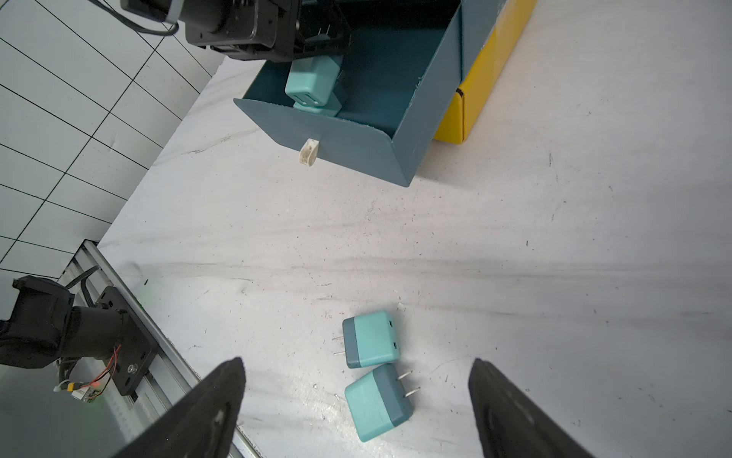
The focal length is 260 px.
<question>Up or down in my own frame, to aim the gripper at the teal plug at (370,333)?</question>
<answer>down</answer>
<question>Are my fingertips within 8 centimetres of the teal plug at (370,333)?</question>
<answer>no</answer>
